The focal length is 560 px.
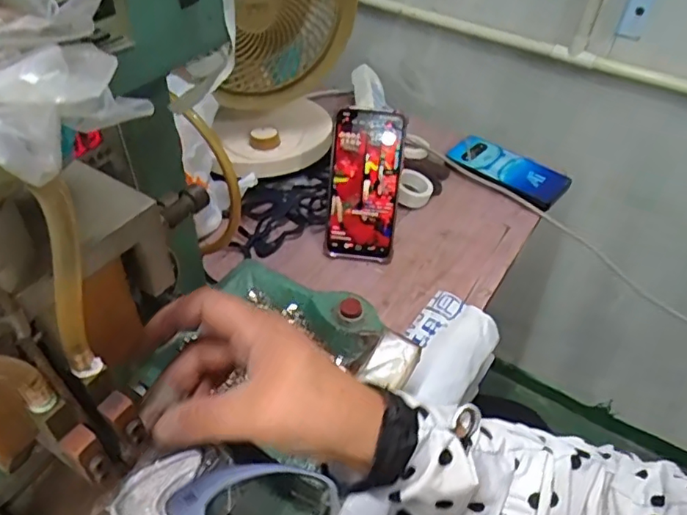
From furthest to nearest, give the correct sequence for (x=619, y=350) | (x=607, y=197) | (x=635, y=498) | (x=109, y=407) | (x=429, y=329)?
(x=619, y=350)
(x=607, y=197)
(x=429, y=329)
(x=635, y=498)
(x=109, y=407)

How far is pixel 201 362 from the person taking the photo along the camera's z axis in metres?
0.292

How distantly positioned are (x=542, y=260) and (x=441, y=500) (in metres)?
0.851

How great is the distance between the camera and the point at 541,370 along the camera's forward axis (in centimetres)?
132.9

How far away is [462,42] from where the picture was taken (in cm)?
100.1

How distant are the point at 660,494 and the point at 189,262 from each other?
0.364 metres

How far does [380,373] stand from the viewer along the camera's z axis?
18.13 inches

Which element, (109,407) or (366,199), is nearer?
(109,407)

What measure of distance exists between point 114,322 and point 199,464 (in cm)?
9.5

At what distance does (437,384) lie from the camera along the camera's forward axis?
53.6cm

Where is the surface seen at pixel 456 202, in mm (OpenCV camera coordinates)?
(150, -74, 744)

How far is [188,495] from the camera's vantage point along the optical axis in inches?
9.71

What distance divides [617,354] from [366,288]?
0.820 m

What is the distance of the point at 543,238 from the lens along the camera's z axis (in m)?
1.002

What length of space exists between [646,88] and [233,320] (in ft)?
2.675

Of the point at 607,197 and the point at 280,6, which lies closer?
the point at 280,6

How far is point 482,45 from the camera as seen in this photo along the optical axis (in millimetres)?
976

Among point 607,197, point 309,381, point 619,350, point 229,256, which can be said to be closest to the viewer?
point 309,381

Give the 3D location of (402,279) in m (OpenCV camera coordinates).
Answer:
(0.067, 0.025, 0.629)

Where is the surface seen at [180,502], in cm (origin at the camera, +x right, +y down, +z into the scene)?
(-7.2, 10.8, 24.5)

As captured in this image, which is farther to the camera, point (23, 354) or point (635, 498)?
point (635, 498)

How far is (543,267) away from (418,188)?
0.467 m

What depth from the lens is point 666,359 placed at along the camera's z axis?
3.793 feet
